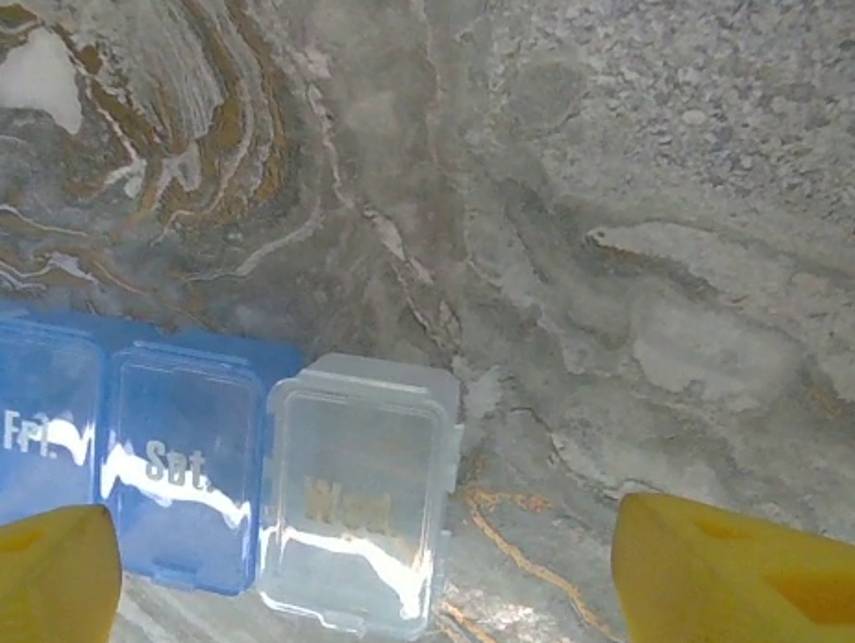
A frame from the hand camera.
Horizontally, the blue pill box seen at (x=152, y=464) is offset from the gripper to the left.
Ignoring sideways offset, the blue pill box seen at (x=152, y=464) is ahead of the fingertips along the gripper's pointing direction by 0.9 in.
